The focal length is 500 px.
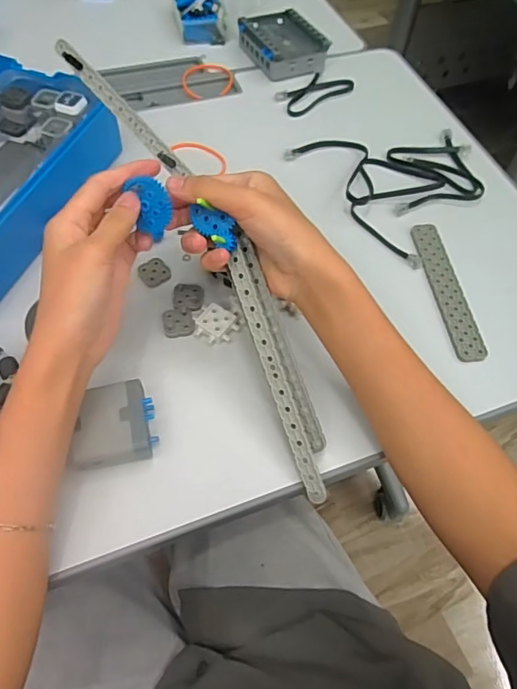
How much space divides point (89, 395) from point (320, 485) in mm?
178

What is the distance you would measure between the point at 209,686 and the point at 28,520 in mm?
233

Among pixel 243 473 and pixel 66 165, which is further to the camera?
pixel 66 165

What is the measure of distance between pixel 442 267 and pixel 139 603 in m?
0.423

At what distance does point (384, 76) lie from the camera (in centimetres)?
61.7

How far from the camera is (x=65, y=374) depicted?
0.991ft

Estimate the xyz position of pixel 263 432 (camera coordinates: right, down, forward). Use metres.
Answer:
(0.004, 0.066, 0.377)

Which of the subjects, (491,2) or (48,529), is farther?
(491,2)

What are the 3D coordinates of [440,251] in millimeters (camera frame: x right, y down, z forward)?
(173, -89, 475)

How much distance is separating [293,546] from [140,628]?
154 millimetres

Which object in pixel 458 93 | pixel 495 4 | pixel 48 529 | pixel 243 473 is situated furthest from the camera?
pixel 458 93

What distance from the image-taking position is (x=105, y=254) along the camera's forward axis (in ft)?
1.011

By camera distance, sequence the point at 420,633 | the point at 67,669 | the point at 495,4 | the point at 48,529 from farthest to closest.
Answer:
the point at 495,4
the point at 420,633
the point at 67,669
the point at 48,529

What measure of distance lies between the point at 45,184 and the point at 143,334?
0.156 meters

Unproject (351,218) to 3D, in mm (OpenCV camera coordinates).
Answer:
(92, -125, 495)

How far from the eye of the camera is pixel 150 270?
1.450ft

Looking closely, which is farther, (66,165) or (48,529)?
(66,165)

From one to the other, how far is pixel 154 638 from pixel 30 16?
2.496ft

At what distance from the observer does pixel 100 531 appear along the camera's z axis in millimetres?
334

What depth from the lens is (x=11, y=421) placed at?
0.289 meters

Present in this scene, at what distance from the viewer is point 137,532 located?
0.338 m

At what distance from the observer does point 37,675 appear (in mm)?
404

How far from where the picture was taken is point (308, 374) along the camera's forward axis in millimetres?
404
